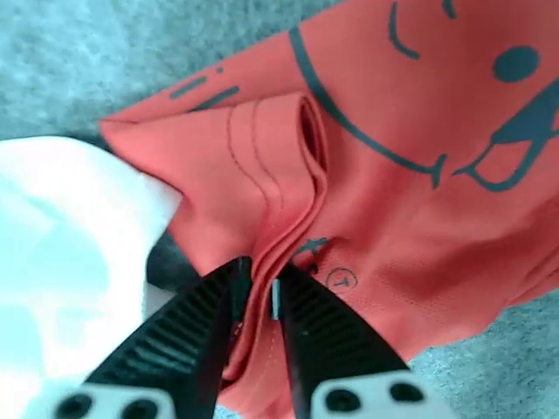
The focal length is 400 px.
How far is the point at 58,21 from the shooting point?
0.101m

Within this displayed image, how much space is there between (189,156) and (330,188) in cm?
4.3

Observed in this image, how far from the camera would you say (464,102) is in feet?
0.358

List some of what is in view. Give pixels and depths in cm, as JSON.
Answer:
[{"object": "white cloth", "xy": [70, 236], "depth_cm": 11.4}]

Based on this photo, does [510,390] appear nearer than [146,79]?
No

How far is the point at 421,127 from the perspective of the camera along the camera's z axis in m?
0.112

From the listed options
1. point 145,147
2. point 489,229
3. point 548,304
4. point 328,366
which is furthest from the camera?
point 548,304

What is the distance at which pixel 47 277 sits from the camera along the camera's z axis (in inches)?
4.50

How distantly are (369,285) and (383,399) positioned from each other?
0.231ft

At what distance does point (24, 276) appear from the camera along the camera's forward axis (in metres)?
0.117

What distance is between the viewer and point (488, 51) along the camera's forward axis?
0.102 metres

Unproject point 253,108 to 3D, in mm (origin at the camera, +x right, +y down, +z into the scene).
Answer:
(-4, -25, 103)

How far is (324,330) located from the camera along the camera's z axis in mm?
95

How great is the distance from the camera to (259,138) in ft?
0.348

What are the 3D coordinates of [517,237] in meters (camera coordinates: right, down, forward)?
(0.086, 0.011, 0.139)

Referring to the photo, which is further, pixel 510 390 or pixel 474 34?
pixel 510 390

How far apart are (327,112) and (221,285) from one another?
5.7cm

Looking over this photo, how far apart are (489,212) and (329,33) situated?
3.20 inches
